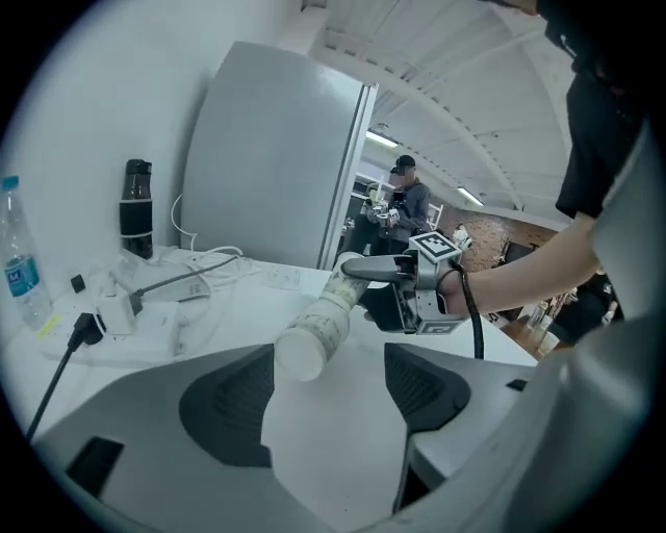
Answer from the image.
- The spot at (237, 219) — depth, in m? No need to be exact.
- 0.44 metres.
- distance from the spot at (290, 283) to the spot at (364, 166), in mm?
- 3425 millimetres.
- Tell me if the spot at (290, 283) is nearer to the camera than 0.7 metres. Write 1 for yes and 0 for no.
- 1
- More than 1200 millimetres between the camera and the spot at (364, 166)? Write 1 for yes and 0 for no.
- 1
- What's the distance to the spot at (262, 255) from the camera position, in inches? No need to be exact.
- 20 inches.
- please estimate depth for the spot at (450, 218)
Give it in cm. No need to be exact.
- 360 centimetres.
